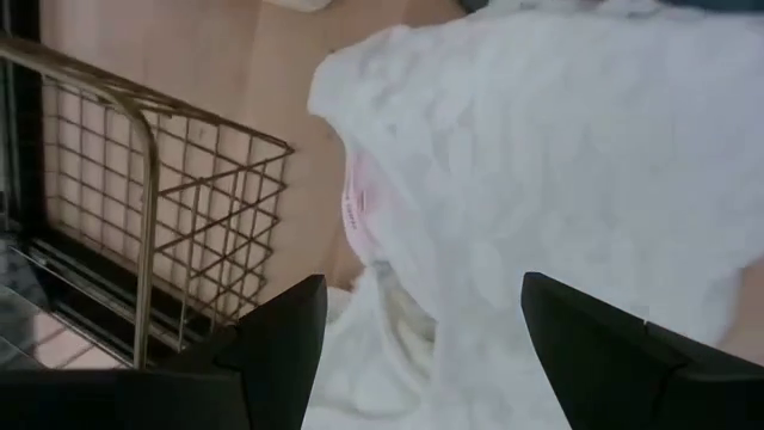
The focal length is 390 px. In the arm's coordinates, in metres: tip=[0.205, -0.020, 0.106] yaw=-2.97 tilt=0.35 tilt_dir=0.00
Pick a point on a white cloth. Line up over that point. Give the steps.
White cloth: pixel (558, 127)
Going straight down, the gripper lands at: (476, 193)
Gap right in the image ≈ 0.039 m
Gap up in the image ≈ 0.038 m
Image right, in the arm's axes = (cos(yaw), sin(yaw)) = (cos(-2.97), sin(-2.97)) = (-0.985, -0.171)
Image up, in the arm's axes = (-sin(yaw), cos(yaw)) = (0.171, -0.985)
Move = gap right · image right + gap up · image up = 0.039 · (-0.985, -0.171) + 0.038 · (0.171, -0.985) = (-0.032, -0.044) m
Target = tip + move = (0.205, -0.020) + (-0.032, -0.044) = (0.173, -0.064) m
Distance to move = √((-0.032)² + (-0.044)²) = 0.054 m
Lined up before the move (within 0.02 m)? 0.054 ≥ 0.02, so no
